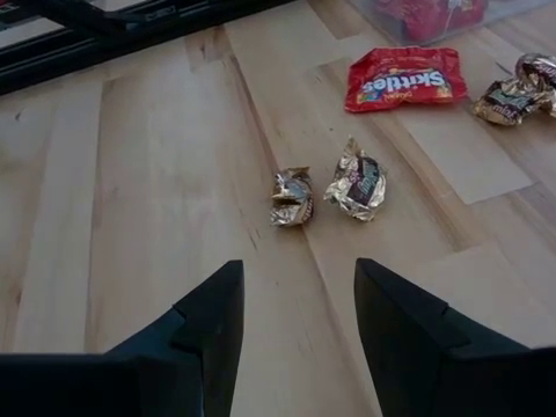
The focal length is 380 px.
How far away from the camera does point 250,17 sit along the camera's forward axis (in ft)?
1.330

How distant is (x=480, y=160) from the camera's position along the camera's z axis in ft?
0.790

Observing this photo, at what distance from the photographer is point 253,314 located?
201mm

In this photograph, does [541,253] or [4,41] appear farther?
[4,41]

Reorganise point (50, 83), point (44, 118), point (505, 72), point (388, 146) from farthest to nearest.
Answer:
point (50, 83) > point (44, 118) > point (505, 72) > point (388, 146)

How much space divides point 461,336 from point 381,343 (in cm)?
2.3

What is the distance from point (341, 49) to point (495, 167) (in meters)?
0.174

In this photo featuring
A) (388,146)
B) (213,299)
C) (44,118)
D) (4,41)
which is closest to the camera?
(213,299)

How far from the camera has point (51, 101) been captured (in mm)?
369

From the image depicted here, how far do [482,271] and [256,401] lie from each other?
5.11 inches

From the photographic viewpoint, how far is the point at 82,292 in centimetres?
22.5

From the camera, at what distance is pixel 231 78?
341 mm

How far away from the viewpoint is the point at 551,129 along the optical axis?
247 millimetres

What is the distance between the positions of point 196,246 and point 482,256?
0.528 feet

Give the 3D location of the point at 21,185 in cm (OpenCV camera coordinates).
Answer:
(-21.2, -1.9, 29.5)

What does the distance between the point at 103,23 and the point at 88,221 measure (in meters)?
0.238

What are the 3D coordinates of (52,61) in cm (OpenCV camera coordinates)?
(-24.3, -15.8, 38.7)

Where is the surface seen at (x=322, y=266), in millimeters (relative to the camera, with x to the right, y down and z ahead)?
(24, 33, 212)

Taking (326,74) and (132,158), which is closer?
(132,158)

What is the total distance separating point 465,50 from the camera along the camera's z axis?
310mm

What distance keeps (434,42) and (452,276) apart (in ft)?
0.719

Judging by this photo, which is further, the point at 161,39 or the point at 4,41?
the point at 4,41

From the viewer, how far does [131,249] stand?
0.239 metres
